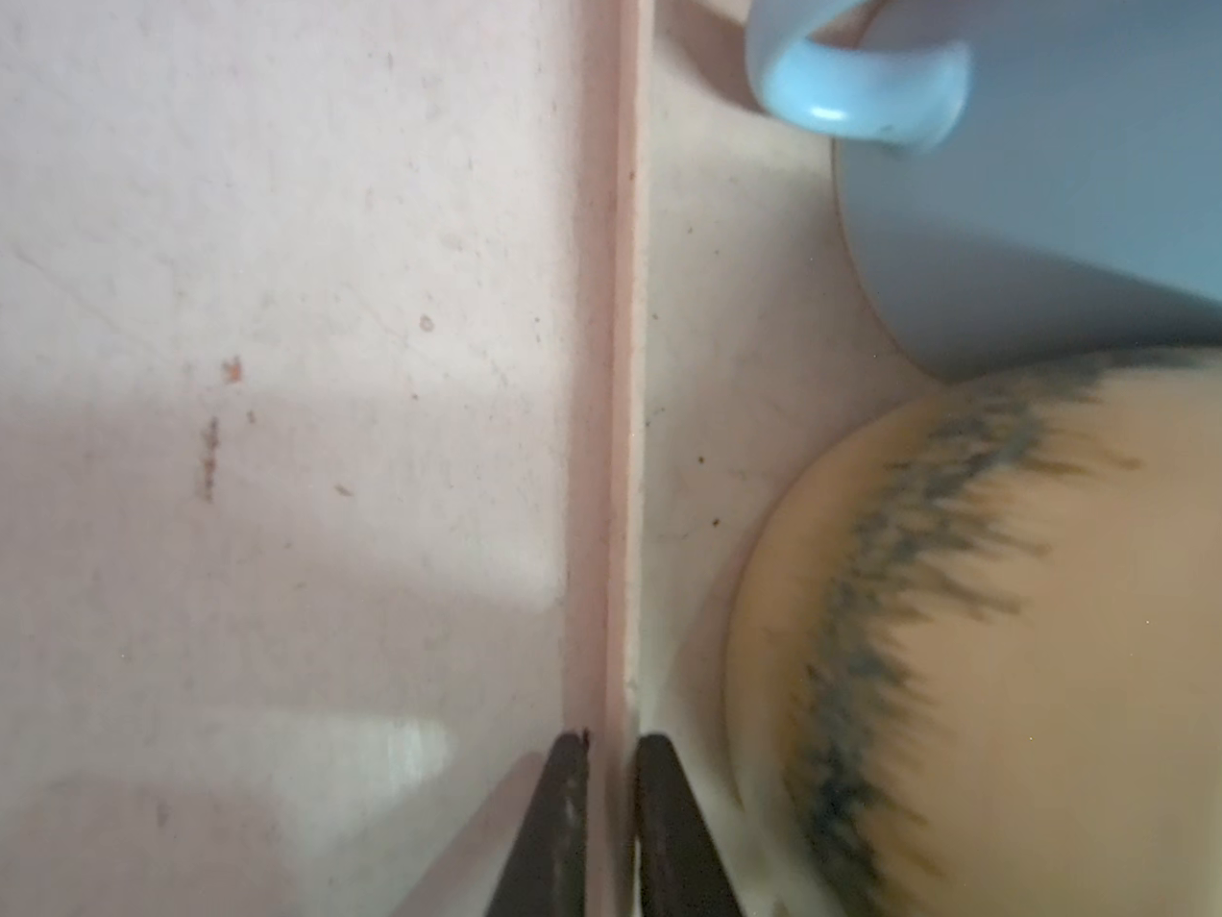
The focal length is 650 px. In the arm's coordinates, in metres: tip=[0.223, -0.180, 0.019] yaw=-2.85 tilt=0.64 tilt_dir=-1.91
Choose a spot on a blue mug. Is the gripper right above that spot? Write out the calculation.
Blue mug: at (1171, 109)
Going straight down, the gripper lands at: (590, 765)
Offset right in the image: about 0.045 m
Offset up in the image: about 0.080 m
Image right, in the arm's axes = (cos(yaw), sin(yaw)) = (cos(-2.85), sin(-2.85)) = (-0.958, -0.287)
Image up, in the arm's axes = (-sin(yaw), cos(yaw)) = (0.287, -0.958)
Move = offset right * image right + offset up * image up = 0.045 * (-0.958, -0.287) + 0.080 * (0.287, -0.958) = (-0.020, -0.090) m
New position = tip + move = (0.223, -0.180) + (-0.020, -0.090) = (0.203, -0.270) m
Distance to move = sqrt((-0.020)^2 + (-0.090)^2) = 0.092 m
Lined up (within 0.02 m)? 0.092 >= 0.02, so no
